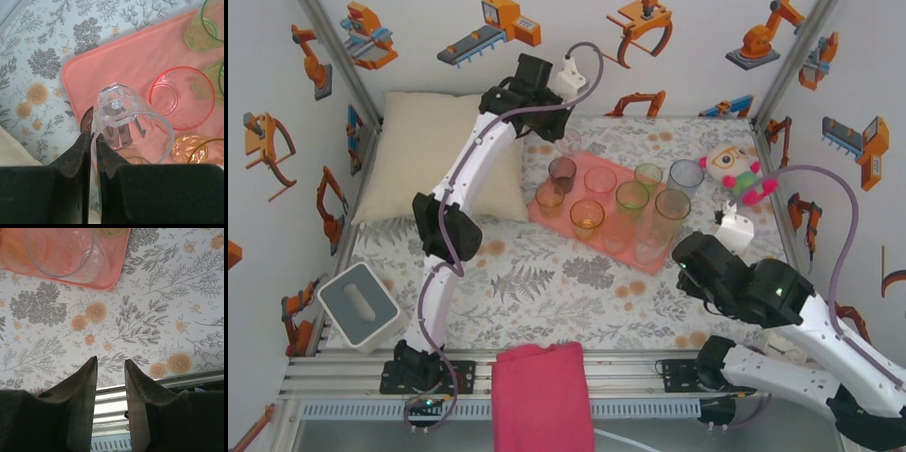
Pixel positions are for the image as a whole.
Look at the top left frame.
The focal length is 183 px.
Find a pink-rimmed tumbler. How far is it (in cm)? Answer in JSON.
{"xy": [182, 98], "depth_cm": 32.3}
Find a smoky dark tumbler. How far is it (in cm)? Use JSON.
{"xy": [85, 122], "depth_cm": 33.6}
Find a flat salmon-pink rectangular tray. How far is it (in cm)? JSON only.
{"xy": [131, 60], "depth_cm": 32.6}
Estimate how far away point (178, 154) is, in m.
0.326
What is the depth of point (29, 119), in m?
0.348
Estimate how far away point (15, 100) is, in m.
0.348
